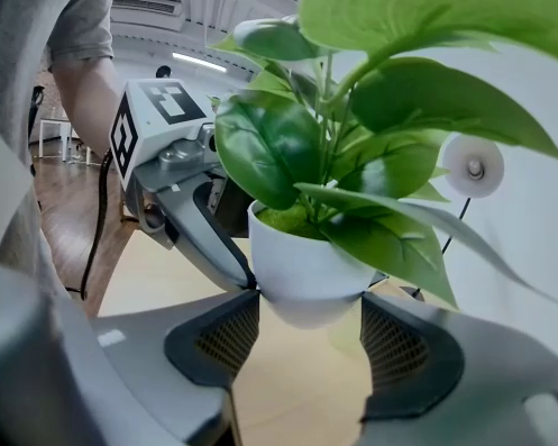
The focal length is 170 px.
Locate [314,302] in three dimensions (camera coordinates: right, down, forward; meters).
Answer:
(0.018, 0.042, 0.084)

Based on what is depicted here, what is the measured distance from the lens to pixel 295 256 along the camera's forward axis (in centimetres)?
7.3

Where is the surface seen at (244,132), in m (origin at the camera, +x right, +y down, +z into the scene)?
(-0.016, -0.039, 0.068)

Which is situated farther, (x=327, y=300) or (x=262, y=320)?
(x=262, y=320)

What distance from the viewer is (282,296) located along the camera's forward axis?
90mm

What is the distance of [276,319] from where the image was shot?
313 mm

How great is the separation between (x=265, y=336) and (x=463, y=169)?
1.805ft

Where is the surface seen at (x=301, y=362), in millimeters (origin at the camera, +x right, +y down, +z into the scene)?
(28, 232, 239)

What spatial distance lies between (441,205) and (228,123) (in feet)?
2.63

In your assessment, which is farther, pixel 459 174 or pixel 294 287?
pixel 459 174

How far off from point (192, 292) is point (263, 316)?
146 millimetres

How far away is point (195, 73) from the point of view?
2932 millimetres

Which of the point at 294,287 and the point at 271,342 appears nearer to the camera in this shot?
the point at 294,287

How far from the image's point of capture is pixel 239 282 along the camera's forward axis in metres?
0.11

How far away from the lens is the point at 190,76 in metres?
2.94

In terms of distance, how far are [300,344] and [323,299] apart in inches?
10.24

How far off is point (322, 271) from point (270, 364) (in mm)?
257

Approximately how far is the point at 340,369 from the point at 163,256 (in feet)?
1.43

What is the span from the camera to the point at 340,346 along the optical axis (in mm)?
271

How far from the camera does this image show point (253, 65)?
302.5 centimetres

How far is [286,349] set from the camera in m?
0.26
